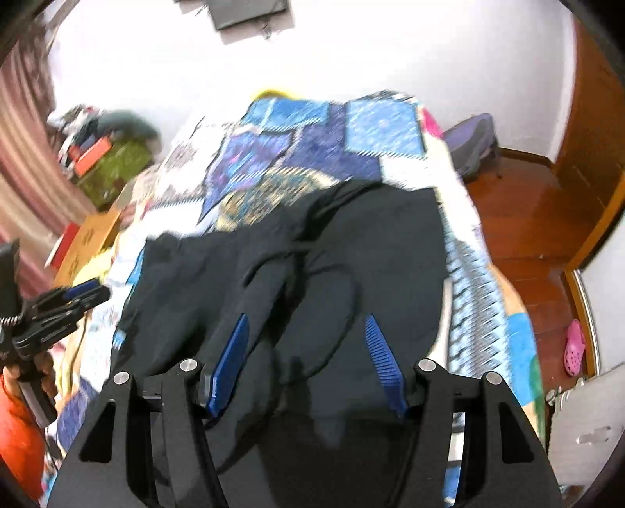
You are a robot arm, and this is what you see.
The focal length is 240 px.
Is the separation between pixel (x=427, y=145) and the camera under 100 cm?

Yes.

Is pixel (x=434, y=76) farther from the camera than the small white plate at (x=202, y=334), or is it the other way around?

I don't see a small white plate.

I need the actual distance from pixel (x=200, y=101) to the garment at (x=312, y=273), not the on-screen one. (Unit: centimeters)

Roughly 146.6 cm.

